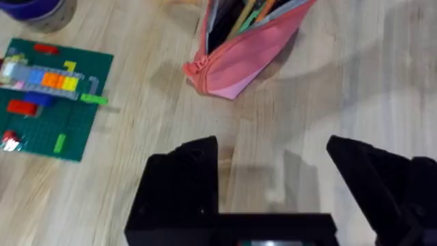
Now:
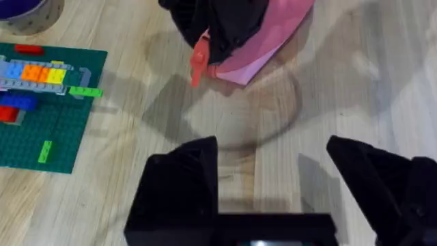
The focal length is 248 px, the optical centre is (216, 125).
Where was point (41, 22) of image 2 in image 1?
[57, 23]
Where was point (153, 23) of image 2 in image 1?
[155, 31]
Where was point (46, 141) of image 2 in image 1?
[60, 134]
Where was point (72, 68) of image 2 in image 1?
[83, 77]
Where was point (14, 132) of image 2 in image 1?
[34, 124]
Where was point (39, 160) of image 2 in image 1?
[55, 150]
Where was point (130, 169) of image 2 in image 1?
[128, 162]
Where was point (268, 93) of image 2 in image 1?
[249, 105]
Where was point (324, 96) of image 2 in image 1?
[298, 111]
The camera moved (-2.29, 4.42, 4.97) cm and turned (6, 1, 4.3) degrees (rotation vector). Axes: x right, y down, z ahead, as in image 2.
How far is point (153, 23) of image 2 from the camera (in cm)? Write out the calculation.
In image 1: (155, 31)
Lens distortion: small
Corrected for the turn = (155, 31) rotated by (-6, -1, -4.3) degrees = (147, 64)
Shift in y = 64 - 23 = 41 px
Pixels from centre = 64 - 125 = -61 px
Depth = (focal length * move down - pixels from centre * move ahead) / shift = (248 * 4.42 - (-61) * 4.97) / 41 = (1096.16 - (-303.17)) / 41 = 1399.33 / 41 = 34.1 cm
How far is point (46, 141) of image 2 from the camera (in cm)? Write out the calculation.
In image 1: (60, 134)
Lens distortion: small
Corrected for the turn = (60, 134) rotated by (-6, -1, -4.3) degrees = (54, 173)
Shift in y = 173 - 141 = 32 px
Pixels from centre = 173 - 125 = 48 px
Depth = (focal length * move down - pixels from centre * move ahead) / shift = (248 * 4.42 - 48 * 4.97) / 32 = (1096.16 - 238.56) / 32 = 857.6 / 32 = 26.8 cm
